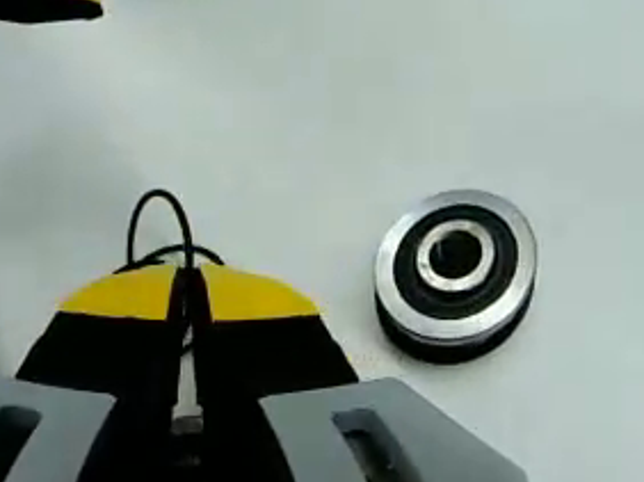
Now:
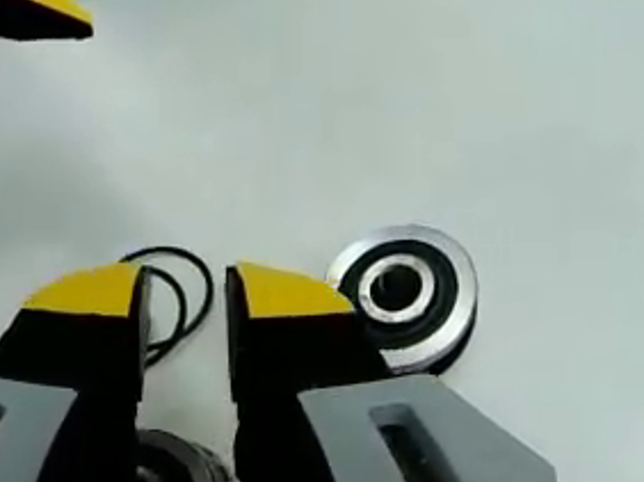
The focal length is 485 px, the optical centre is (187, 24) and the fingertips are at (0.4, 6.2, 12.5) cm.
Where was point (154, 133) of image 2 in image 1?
[177, 112]
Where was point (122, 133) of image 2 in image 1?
[144, 113]
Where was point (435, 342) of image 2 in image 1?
[495, 312]
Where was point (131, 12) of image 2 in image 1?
out of view
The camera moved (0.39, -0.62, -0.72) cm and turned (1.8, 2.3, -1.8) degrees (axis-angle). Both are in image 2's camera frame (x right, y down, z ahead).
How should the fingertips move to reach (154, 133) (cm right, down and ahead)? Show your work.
In image 1: (177, 112)
Lens distortion: small
Corrected for the turn = (177, 112) rotated by (-1.8, -2.3, 1.8) degrees = (154, 127)
Shift in y = 127 - 133 = -6 px, too small to triangulate
Depth ≈ 22.9 cm
Right of the camera ≈ -1.6 cm
Down from the camera ≈ 5.3 cm
From the fingertips = (right, down, depth) - fingertips = (-1.6, 5.3, 22.9) - (0.4, 6.2, 12.5) = (-2.0, -0.9, 10.4) cm
Would the fingertips close on that exact spot? no
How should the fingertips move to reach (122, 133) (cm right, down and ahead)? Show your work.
In image 1: (144, 113)
Lens distortion: small
Corrected for the turn = (144, 113) rotated by (-1.8, -2.3, 1.8) degrees = (121, 128)
Shift in y = 128 - 133 = -5 px, too small to triangulate
Depth ≈ 24.0 cm
Right of the camera ≈ -3.3 cm
Down from the camera ≈ 5.6 cm
From the fingertips = (right, down, depth) - fingertips = (-3.3, 5.6, 24.0) - (0.4, 6.2, 12.5) = (-3.7, -0.6, 11.5) cm
Would the fingertips close on that exact spot? no
